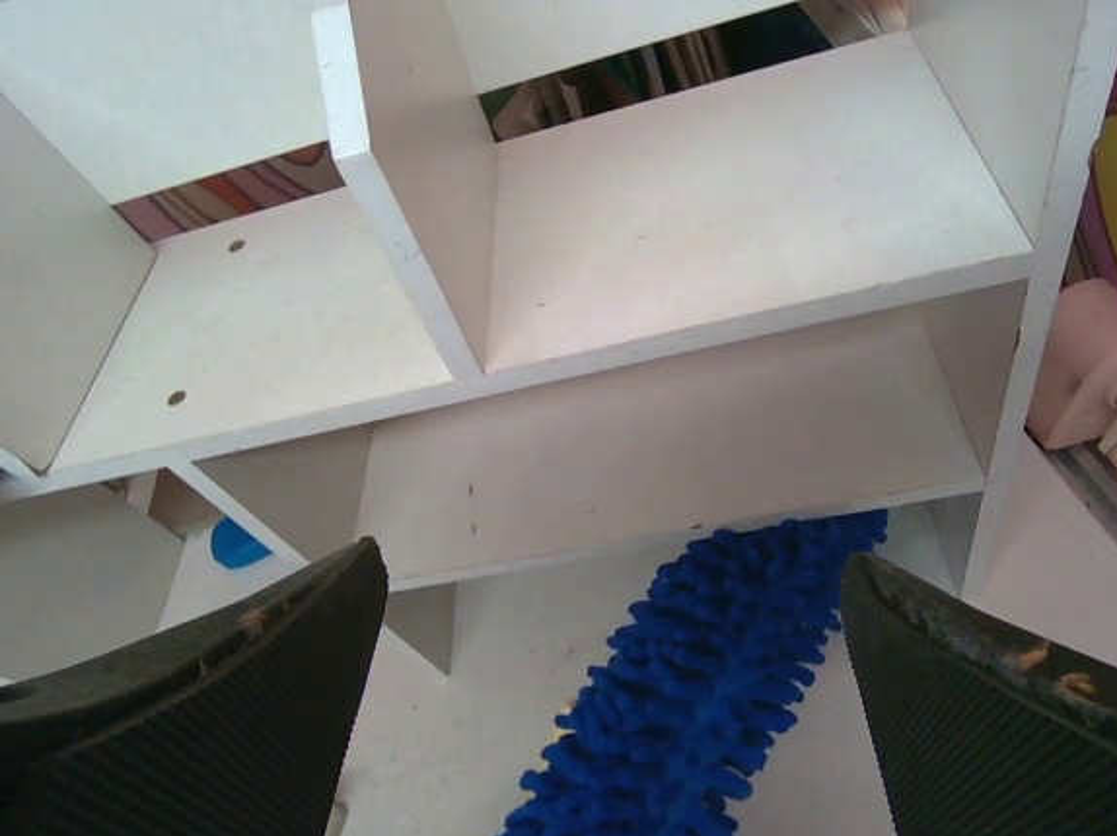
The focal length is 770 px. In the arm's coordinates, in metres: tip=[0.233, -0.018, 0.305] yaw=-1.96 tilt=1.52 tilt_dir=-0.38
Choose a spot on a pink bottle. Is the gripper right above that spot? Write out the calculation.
Pink bottle: at (1104, 360)
Spot straight below the gripper: (745, 802)
Offset right in the picture ≈ 0.211 m
Offset up in the picture ≈ 0.227 m
Picture right, in the arm's axes = (cos(yaw), sin(yaw)) = (cos(-1.96), sin(-1.96)) = (-0.379, -0.925)
Picture up, in the arm's axes = (-sin(yaw), cos(yaw)) = (0.925, -0.379)
Move = offset right · picture right + offset up · picture up = 0.211 · (-0.379, -0.925) + 0.227 · (0.925, -0.379) = (0.130, -0.281) m
Goal = tip + move = (0.233, -0.018) + (0.130, -0.281) = (0.363, -0.299) m
Length of the move = √(0.130² + (-0.281)²) = 0.310 m
Lined up (within 0.02 m)? 0.310 ≥ 0.02, so no
